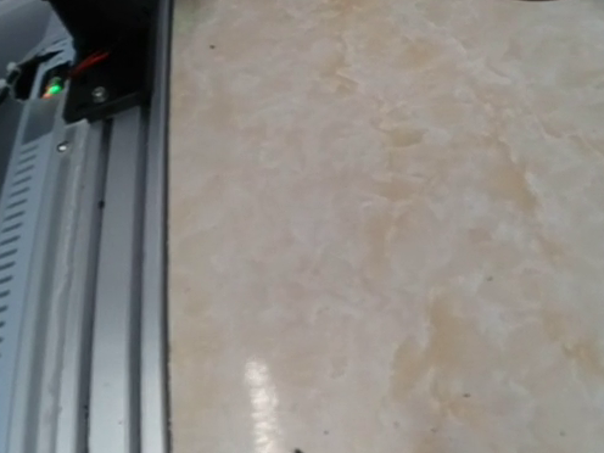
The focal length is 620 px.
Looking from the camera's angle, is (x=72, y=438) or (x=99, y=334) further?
(x=99, y=334)

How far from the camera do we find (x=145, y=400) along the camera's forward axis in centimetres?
28.2

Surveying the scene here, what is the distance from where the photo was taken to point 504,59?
0.347m

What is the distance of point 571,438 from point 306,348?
4.65 inches

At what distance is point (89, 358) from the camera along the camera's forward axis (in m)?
0.307

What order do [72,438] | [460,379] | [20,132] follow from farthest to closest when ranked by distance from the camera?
[20,132] → [72,438] → [460,379]

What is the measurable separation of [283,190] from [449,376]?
0.140 m

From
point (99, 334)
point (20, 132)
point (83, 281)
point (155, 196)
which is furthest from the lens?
point (20, 132)

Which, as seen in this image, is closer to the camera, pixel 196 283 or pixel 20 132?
pixel 196 283

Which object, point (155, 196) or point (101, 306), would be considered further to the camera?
point (155, 196)

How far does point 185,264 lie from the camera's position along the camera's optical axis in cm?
32.6

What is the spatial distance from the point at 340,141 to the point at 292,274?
0.088 metres

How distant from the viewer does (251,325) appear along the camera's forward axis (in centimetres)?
29.0

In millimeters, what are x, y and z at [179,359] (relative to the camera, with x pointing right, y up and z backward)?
(-58, -64, -290)

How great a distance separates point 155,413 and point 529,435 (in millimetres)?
163

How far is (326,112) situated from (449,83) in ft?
0.243

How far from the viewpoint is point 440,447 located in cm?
23.0

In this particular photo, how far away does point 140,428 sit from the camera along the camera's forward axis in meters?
0.274

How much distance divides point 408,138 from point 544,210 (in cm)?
8.7

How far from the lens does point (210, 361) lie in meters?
0.285

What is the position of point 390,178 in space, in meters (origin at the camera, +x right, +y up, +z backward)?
(0.046, 0.025, -0.318)

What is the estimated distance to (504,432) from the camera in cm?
22.5

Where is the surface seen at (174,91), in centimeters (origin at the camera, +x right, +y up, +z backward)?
(-8.9, 9.4, -42.5)
